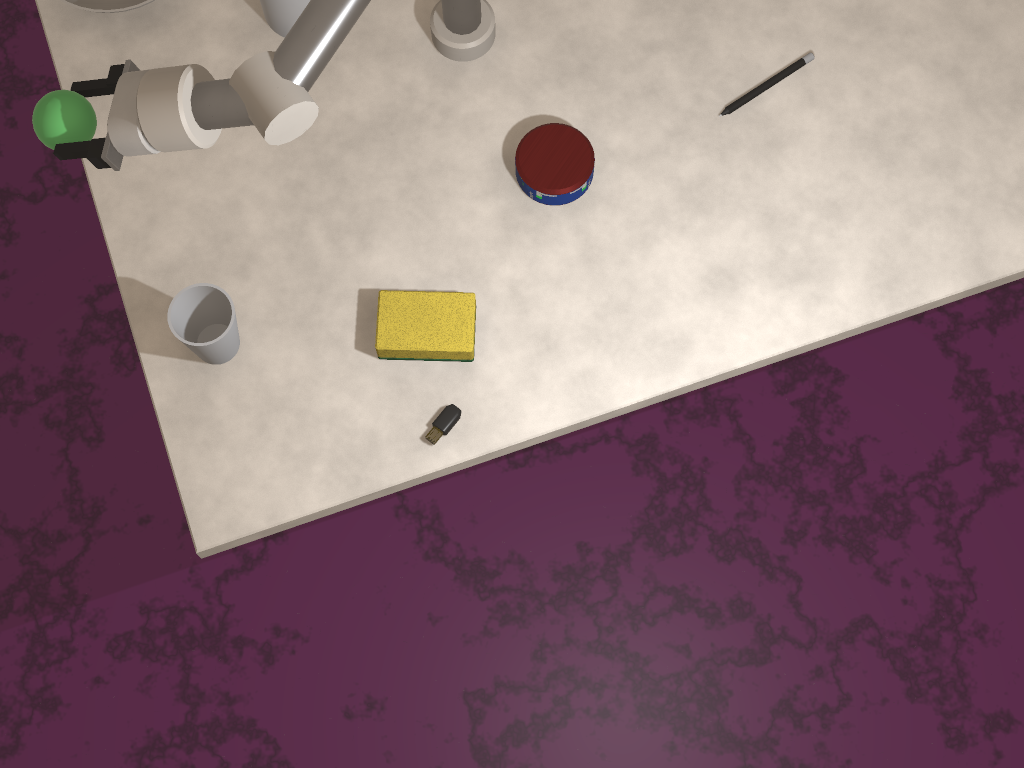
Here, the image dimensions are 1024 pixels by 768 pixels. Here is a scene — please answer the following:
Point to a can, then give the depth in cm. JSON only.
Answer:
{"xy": [554, 164], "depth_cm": 161.7}

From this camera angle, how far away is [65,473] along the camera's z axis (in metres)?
2.359

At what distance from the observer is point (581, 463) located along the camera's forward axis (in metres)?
2.358

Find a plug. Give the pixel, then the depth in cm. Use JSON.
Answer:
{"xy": [444, 423], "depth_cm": 154.8}

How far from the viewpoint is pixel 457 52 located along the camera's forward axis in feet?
5.496

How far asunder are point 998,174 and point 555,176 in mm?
482

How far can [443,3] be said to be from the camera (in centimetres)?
163.0

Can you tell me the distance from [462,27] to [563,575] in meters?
0.947

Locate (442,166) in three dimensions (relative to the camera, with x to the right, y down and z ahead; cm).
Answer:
(-7.6, -23.7, 165.6)

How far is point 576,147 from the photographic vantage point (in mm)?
1623

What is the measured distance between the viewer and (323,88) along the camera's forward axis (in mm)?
1688

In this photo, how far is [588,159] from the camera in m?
1.619

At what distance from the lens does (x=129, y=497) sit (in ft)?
7.697

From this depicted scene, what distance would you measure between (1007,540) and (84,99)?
1553mm

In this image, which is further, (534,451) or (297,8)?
(534,451)

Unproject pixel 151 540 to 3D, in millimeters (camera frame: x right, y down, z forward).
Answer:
(-550, 239, 2324)

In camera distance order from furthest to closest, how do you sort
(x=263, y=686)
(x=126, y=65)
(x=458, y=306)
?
1. (x=263, y=686)
2. (x=458, y=306)
3. (x=126, y=65)

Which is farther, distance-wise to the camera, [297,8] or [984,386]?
[984,386]

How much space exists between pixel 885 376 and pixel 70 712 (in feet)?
4.409
